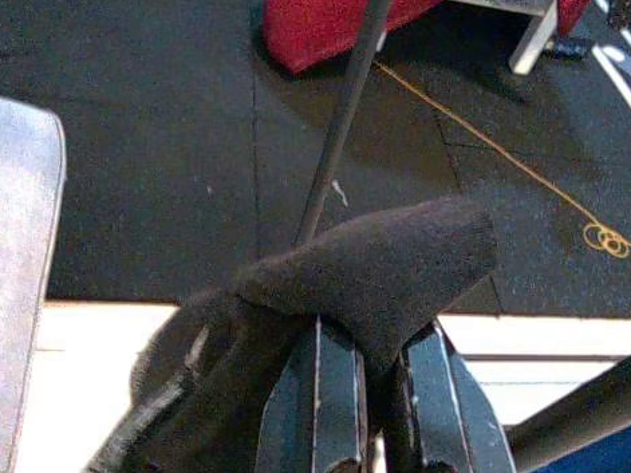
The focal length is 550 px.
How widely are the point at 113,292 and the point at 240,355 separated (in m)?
0.831

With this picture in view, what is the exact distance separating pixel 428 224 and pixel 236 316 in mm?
38

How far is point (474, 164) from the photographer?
4.204ft

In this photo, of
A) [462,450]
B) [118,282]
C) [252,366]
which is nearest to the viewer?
[462,450]

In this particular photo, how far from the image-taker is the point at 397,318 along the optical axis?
83 millimetres

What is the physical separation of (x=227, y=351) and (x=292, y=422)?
0.105 feet

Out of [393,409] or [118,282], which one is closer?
[393,409]

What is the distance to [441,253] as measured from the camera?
91mm

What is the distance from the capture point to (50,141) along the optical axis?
61.7 cm

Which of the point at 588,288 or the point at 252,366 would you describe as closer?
the point at 252,366

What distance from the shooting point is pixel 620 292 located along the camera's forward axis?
112.2cm

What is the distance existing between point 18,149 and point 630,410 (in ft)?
1.957

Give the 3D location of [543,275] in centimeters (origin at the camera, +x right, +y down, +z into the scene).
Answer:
(46.5, 7.9, 110.5)

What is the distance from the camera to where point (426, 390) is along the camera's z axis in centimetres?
7.5

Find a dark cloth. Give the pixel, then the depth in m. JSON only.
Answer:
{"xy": [351, 284], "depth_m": 0.085}

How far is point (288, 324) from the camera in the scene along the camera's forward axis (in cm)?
9.1

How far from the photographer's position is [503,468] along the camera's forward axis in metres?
0.067

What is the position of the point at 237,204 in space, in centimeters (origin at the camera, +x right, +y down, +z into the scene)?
(-14.5, -6.1, 103.1)
